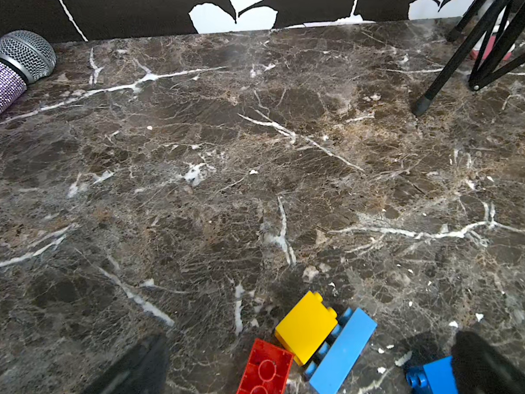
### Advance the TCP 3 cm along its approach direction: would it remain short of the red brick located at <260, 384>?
yes

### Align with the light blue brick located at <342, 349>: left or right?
right

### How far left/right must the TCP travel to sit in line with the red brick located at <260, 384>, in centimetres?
left: 3.2 cm

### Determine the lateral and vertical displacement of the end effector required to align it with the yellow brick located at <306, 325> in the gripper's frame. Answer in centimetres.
right: 0.1 cm; down: 10.8 cm

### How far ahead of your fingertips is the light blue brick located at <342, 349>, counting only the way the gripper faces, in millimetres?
~80 mm

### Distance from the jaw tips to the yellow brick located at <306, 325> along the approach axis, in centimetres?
~9.1 cm

